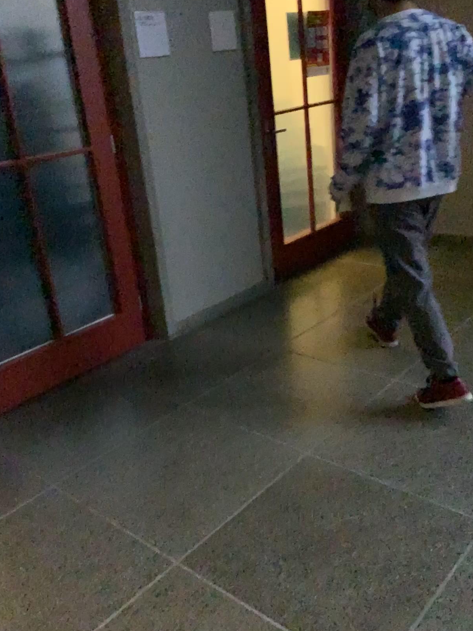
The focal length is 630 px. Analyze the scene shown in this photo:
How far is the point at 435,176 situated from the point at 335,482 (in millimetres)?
1223

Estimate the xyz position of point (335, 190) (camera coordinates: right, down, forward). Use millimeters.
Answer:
(417, -526, 2642)

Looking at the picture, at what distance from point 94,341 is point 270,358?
924 mm

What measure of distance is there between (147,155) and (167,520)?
193cm

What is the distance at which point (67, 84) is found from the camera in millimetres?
3056

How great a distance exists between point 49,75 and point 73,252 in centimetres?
91

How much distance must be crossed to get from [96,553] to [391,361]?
5.48 feet

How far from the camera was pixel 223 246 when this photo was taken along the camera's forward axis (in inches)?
152

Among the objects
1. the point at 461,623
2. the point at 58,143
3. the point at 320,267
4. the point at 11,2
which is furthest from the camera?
the point at 320,267

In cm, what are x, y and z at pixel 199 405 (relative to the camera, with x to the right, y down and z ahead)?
(-16, 41, 285)

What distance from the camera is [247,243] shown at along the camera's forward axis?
13.3 feet

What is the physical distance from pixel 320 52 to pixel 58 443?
326cm

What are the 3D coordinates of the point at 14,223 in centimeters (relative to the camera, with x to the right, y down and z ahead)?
(-101, -42, 284)

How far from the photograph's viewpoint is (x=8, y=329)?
2.90 meters

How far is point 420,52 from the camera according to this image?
2334mm

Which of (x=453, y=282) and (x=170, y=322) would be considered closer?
(x=170, y=322)

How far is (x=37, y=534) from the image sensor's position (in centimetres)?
212

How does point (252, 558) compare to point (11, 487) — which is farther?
point (11, 487)

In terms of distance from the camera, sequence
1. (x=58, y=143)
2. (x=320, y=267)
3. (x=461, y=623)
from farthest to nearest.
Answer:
(x=320, y=267)
(x=58, y=143)
(x=461, y=623)

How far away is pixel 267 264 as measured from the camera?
420cm

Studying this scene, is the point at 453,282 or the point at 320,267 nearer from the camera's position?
the point at 453,282

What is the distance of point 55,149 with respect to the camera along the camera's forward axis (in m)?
2.96

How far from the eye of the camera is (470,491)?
6.93 feet
